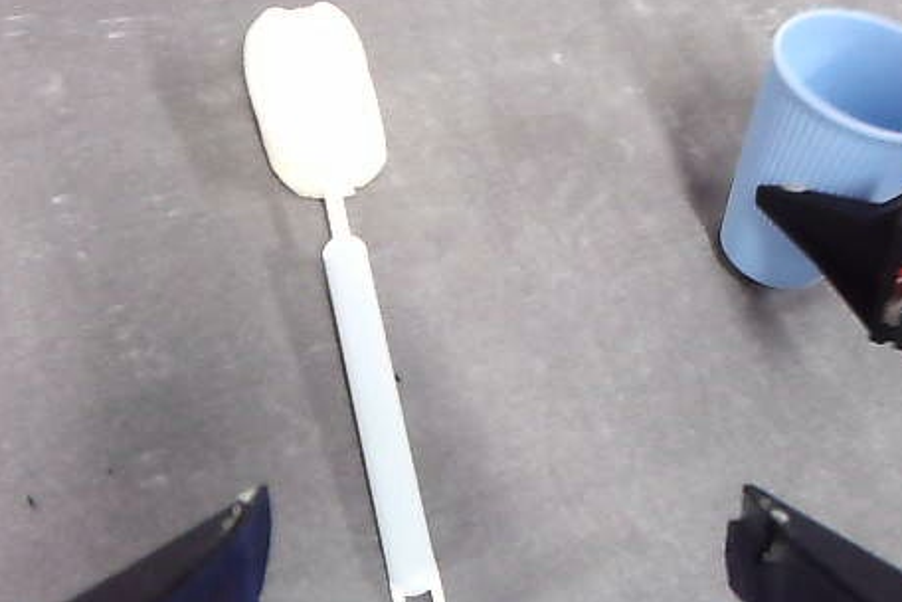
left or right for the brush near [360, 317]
Left.
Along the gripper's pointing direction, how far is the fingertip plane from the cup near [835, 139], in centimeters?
~26.1 centimeters.
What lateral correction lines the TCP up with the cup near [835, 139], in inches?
Right by 5.2 inches.
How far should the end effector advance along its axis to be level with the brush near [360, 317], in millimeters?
~250 millimeters.
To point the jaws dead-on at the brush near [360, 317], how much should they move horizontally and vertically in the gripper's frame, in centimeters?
Left by 6.1 centimeters, down by 5.3 centimeters.
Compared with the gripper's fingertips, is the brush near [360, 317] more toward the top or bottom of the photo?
Top.
